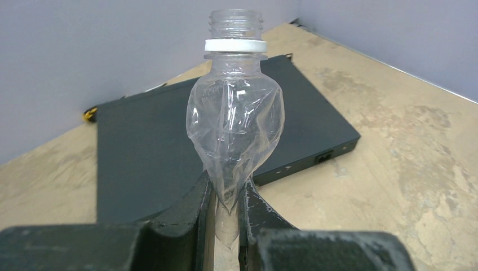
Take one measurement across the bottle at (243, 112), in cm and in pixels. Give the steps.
Physical span ≈ 4.9 cm
Opposite edges: (188, 99), (283, 123)
Span in the image = √((283 − 188)² + (123 − 99)²) = 98 px
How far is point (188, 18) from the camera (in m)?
0.573
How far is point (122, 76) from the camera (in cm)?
54.6
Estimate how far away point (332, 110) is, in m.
0.464
